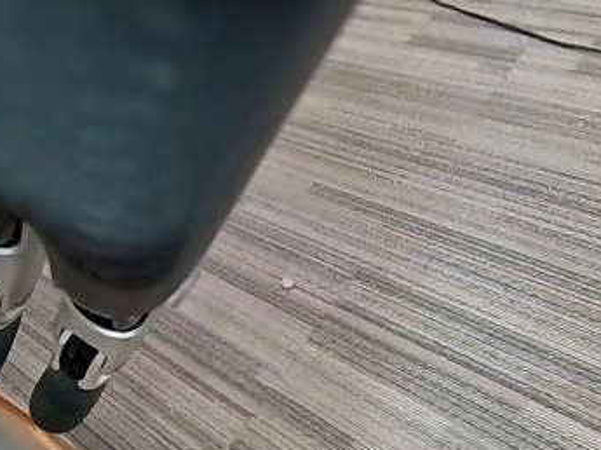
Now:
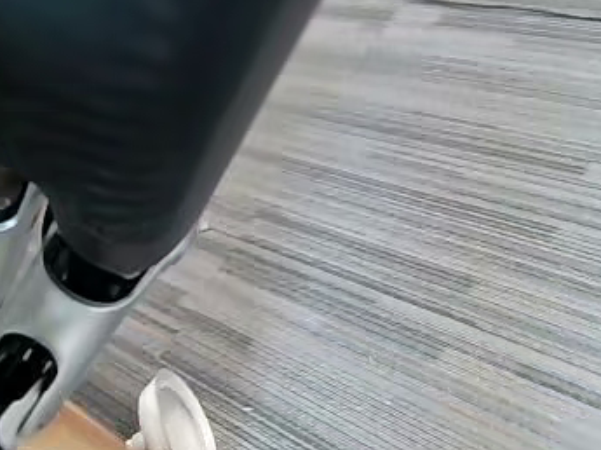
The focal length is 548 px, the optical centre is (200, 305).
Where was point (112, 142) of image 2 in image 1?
on the gripper
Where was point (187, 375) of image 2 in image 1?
out of view
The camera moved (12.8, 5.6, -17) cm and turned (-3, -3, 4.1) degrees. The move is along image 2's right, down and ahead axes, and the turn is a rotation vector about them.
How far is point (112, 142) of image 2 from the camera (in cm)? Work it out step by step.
Match in image 1: it moves with the camera, so can't triangulate
Depth ≈ 5.6 cm
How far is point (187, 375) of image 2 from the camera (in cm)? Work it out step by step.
Match in image 1: out of view, so can't triangulate
Depth ≈ 77.6 cm
